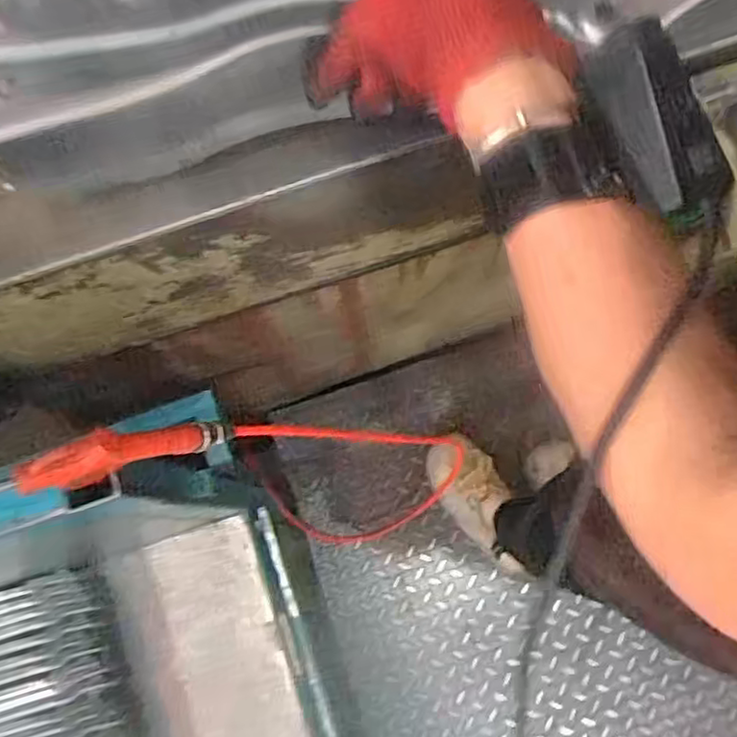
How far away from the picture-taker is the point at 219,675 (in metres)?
0.817

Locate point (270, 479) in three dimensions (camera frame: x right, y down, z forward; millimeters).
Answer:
(-168, 189, 1162)

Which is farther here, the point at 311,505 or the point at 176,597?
the point at 311,505

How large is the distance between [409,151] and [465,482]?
29.30 inches

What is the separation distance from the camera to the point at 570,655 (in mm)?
1105

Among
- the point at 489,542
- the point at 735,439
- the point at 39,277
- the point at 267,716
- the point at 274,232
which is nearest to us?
the point at 735,439

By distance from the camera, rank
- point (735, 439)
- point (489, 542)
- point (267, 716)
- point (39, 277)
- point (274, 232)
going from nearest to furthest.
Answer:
point (735, 439), point (39, 277), point (274, 232), point (267, 716), point (489, 542)

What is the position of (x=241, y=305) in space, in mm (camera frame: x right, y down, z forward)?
(-122, -61, 651)

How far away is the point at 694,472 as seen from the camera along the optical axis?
8.98 inches

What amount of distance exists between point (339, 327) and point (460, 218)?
28.6cm

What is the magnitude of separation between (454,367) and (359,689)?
1.852ft

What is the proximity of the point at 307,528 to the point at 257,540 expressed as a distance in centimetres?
30.0

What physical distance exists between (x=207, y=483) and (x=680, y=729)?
90.1cm

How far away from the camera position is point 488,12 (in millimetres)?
295

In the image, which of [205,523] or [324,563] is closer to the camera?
[205,523]

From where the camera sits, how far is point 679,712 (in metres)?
1.085

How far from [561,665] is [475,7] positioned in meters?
1.069

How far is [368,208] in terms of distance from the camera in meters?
0.551

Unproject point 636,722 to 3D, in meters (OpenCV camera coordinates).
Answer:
(0.428, 0.564, 1.079)

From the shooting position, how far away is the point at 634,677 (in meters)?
1.092

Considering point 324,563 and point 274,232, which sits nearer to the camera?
point 274,232

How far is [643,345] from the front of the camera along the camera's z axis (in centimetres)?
24.6

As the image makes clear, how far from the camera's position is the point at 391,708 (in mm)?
1096
